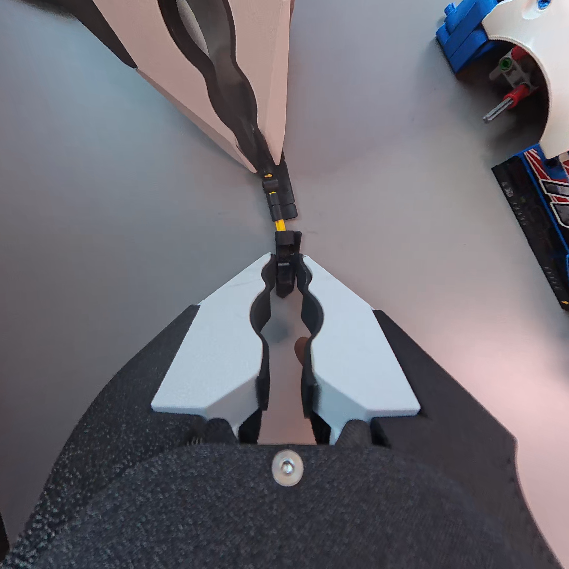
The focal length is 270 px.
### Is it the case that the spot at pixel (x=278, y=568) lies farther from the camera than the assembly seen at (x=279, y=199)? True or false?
False.

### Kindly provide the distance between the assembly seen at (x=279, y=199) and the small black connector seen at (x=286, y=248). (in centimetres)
2.7 cm.

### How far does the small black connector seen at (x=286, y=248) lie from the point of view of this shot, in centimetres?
15.1 cm.

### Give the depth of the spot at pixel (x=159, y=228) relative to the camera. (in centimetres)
15.3 cm.

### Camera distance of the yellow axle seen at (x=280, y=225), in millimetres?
149 mm.

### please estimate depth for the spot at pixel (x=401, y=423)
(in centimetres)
6.1 cm.

